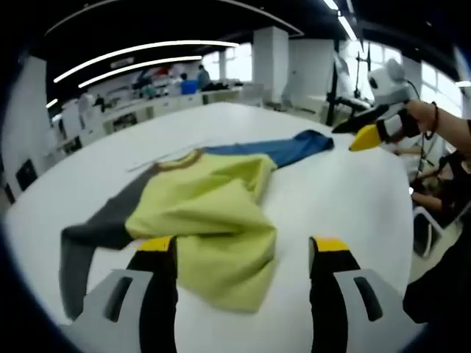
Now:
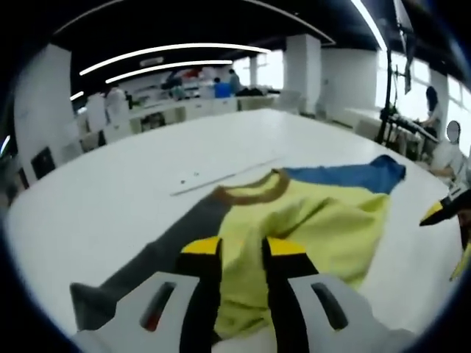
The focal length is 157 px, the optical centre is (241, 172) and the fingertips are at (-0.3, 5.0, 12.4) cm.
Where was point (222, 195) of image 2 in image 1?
[156, 167]
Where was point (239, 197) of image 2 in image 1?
[165, 167]
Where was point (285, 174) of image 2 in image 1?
[203, 150]
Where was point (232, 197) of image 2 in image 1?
[161, 168]
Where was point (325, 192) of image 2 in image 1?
[229, 160]
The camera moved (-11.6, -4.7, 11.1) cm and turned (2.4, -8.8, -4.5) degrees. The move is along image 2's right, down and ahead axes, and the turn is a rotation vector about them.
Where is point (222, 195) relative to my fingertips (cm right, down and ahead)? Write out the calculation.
In image 1: (156, 167)
Lens distortion: too large to triangulate
Depth ≈ 24.1 cm
Right of the camera = (x - centre x) × depth / focal length = (222 - 241) × 24.1 / 157 = -2.9 cm
Down from the camera = (y - centre y) × depth / focal length = (195 - 172) × 24.1 / 157 = 3.5 cm
Offset = (right, down, depth) - fingertips = (-2.9, 3.5, 24.1) - (-0.3, 5.0, 12.4) = (-2.6, -1.5, 11.7) cm
Between the fingers? no
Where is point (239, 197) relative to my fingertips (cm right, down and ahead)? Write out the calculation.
In image 1: (165, 167)
Lens distortion: too large to triangulate
Depth ≈ 23.5 cm
Right of the camera = (x - centre x) × depth / focal length = (239 - 241) × 23.5 / 157 = -0.3 cm
Down from the camera = (y - centre y) × depth / focal length = (197 - 172) × 23.5 / 157 = 3.7 cm
Offset = (right, down, depth) - fingertips = (-0.3, 3.7, 23.5) - (-0.3, 5.0, 12.4) = (0.0, -1.3, 11.1) cm
Between the fingers? no
